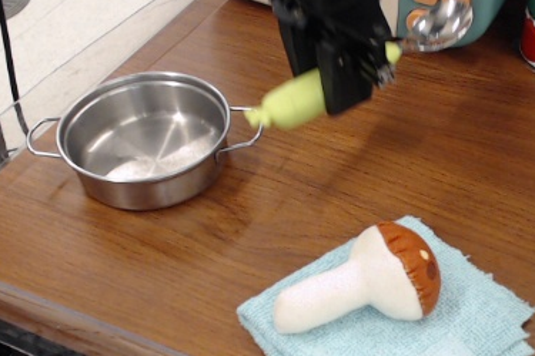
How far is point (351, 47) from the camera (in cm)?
43.3
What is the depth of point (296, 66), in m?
0.476
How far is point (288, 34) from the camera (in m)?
0.461
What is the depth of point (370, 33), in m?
0.410
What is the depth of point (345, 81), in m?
0.444
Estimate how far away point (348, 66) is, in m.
0.439
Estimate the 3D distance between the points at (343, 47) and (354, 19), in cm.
1.6
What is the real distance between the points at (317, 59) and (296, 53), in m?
0.016
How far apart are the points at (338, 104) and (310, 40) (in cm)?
4.1
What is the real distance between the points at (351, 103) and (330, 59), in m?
0.040
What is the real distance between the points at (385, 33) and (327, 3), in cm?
3.7
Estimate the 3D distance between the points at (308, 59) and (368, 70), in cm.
6.1
